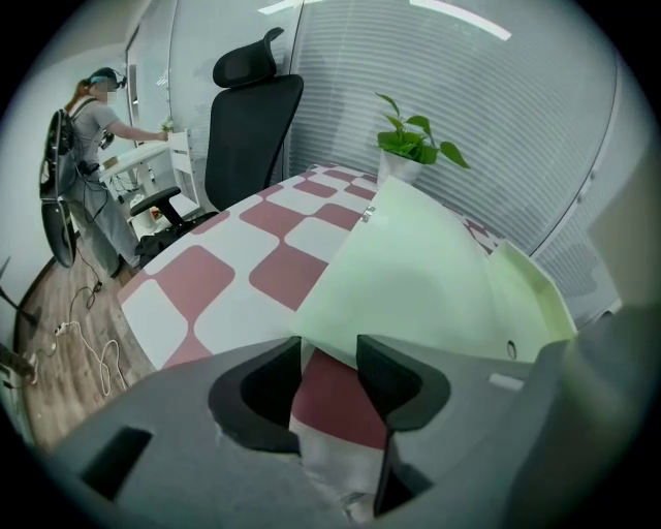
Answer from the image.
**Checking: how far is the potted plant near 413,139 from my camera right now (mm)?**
around 270 mm

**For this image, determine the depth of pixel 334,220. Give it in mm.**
around 235 mm

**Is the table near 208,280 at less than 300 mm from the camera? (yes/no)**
yes

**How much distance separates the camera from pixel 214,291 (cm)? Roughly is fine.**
around 12 cm

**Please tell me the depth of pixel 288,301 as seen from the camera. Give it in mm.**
around 135 mm

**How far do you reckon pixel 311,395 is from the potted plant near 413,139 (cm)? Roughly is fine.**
around 45 cm

